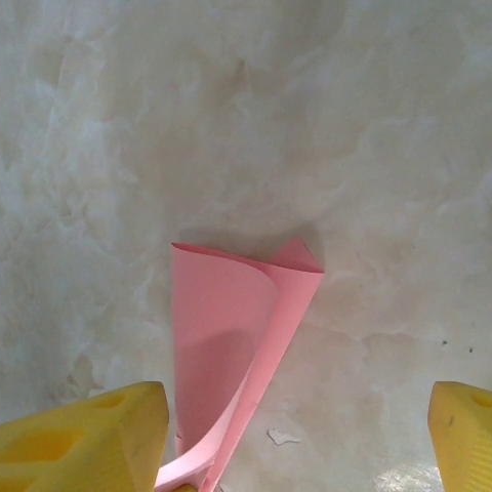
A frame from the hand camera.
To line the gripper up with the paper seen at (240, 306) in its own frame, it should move 24 millimeters left and 25 millimeters down.
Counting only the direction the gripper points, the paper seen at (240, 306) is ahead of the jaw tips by 77 millimeters.
